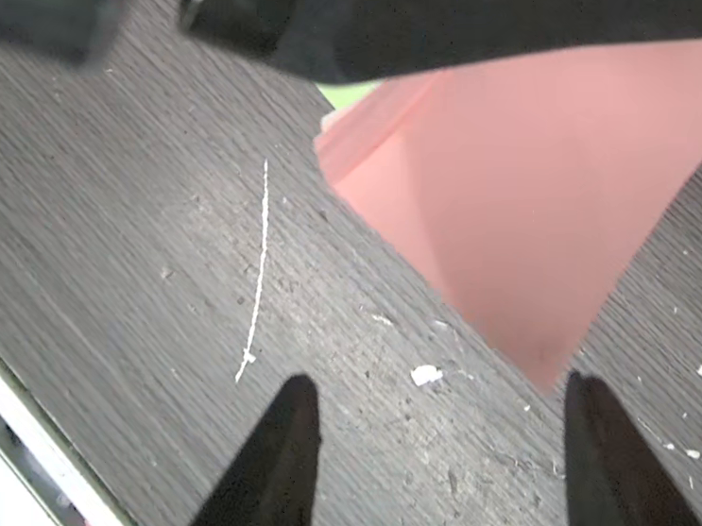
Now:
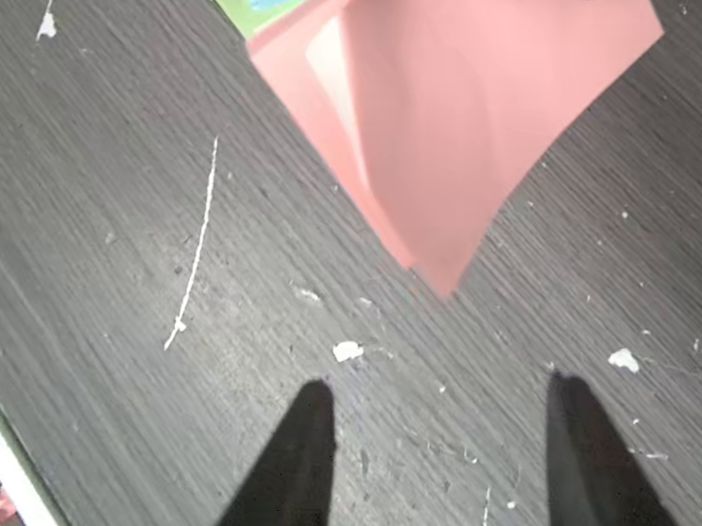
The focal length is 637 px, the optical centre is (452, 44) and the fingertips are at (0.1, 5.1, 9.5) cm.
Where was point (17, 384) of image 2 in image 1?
[88, 423]
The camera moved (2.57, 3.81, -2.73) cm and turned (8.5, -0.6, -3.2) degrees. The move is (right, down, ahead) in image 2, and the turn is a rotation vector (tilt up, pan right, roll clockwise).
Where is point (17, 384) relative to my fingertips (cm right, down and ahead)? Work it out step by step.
Same point in image 1: (88, 423)
Lens distortion: small
With the camera's turn undone = (88, 423) rotated by (-8.5, 0.6, 3.2) degrees = (33, 537)
Disparity in y = 537 - 384 = 153 px
Pixels from centre = 537 - 44 = 493 px
Depth = (focal length × move down - pixels from centre × move ahead) / disparity = (637 × 3.81 - 493 × (-2.73)) / 153 = (2426.97 - (-1345.89)) / 153 = 3772.86 / 153 = 24.7 cm
Right of the camera ≈ -16.9 cm
Down from the camera ≈ 12.3 cm
From the fingertips = (right, down, depth) - fingertips = (-16.9, 12.3, 24.7) - (0.1, 5.1, 9.5) = (-17.0, 7.2, 15.2) cm
If I closed now, would that point be between the fingertips? no
